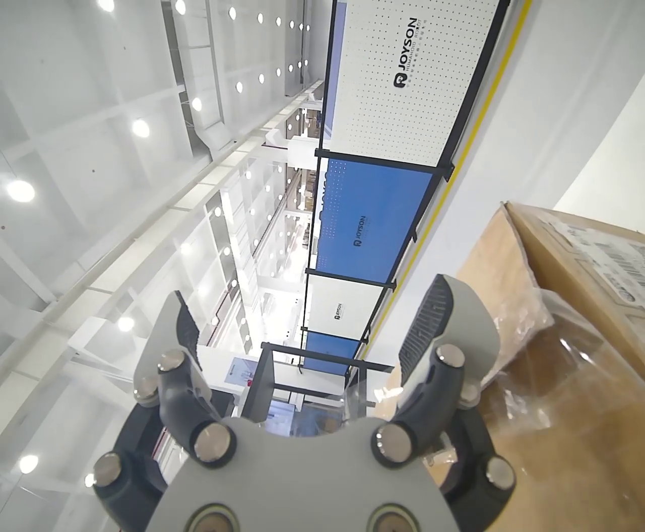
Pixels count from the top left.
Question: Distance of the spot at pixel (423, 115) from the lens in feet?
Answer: Looks like 5.9 feet.

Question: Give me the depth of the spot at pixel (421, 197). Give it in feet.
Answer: It's about 7.3 feet away.

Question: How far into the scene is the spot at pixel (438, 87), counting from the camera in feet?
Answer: Around 5.4 feet.

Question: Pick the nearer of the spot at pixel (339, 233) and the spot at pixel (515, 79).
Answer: That's the spot at pixel (515, 79).

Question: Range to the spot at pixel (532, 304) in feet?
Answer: Roughly 0.3 feet from the viewpoint.

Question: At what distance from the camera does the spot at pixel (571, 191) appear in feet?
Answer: Roughly 0.9 feet.

